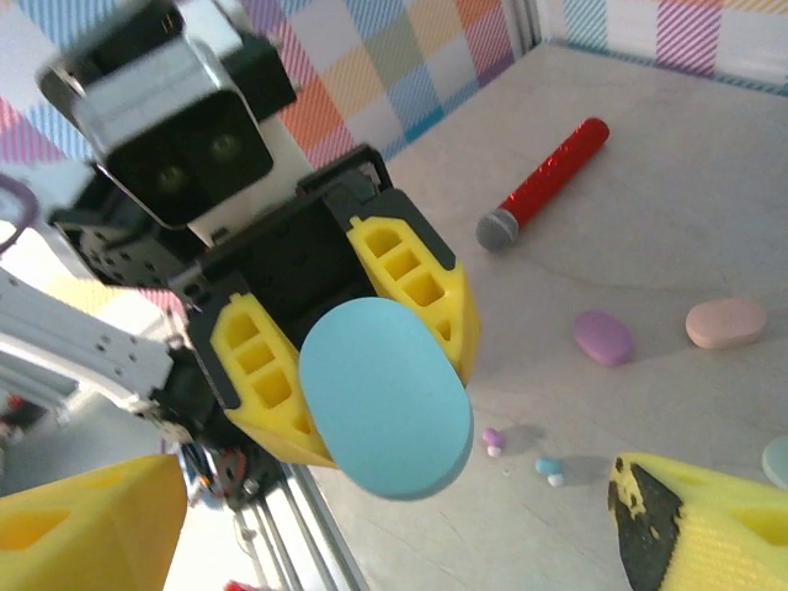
**Should the purple case at (x=602, y=337) be slid right or left to be centred horizontally, assuming the camera doesn't move?**
left

**Does a forward translation of 20 cm leave the gripper's fingertips short of the point level with the purple bud at (x=494, y=438)? Reply YES or NO.**
YES

**The purple bud at (x=494, y=438) remains still. In the picture, must the pink case at (x=727, y=323) travel down or up to get to it?**
down

**Quick one: is the purple bud at (x=494, y=438) right or left of the gripper in the frame?**
right

**What 3D move in camera directions (left/right, up/down, forward/back) takes the pale blue bud at (x=547, y=468) to the position of the purple case at (x=602, y=337)? (in centimetres)**
right: 6.4, then up: 11.2, then forward: 3.5

